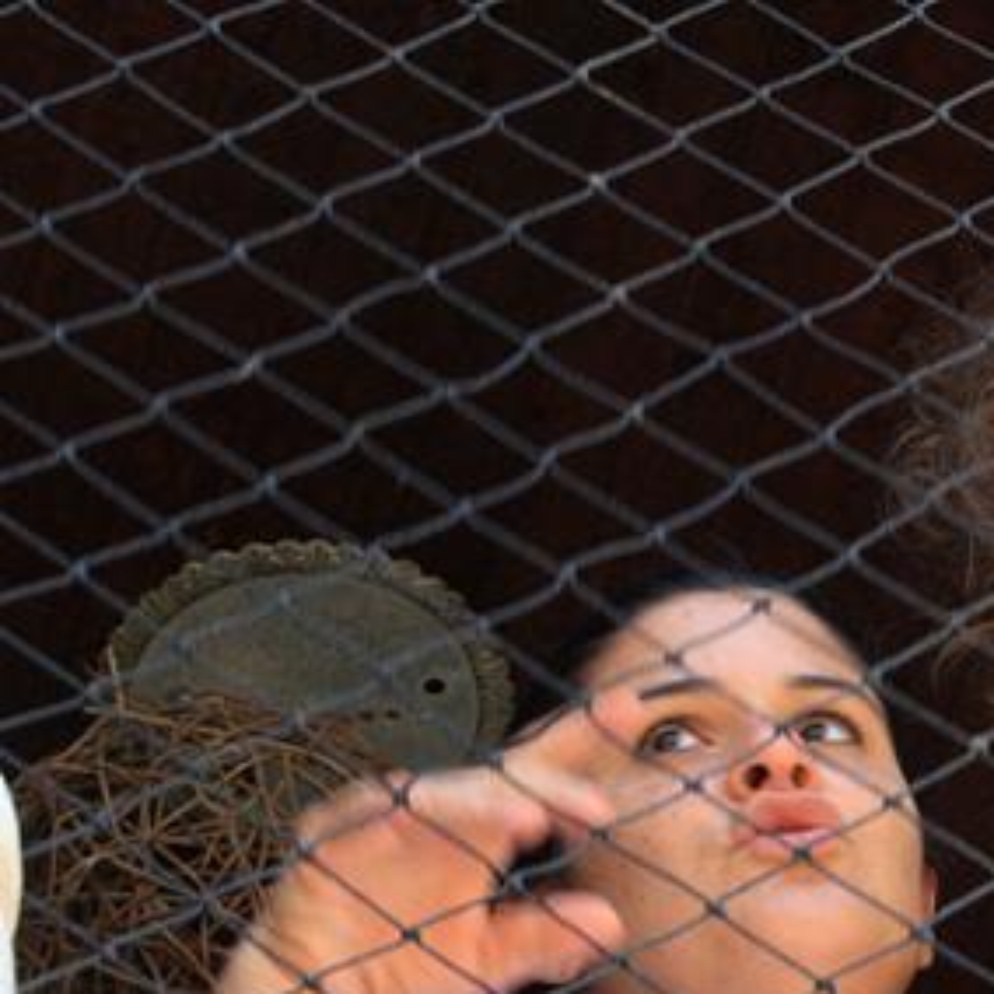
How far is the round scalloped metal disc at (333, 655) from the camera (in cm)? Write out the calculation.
Endpoints: (125, 612), (513, 716)
Real size ≈ 24.6 cm
Size in pixels = sqrt((513 - 125)^2 + (716 - 612)^2) = 402 px
Focal length ≈ 9670 px
Distance from the camera = focal length * real size / size in pixels = 9670 * 24.6 / 402 = 591.7 cm
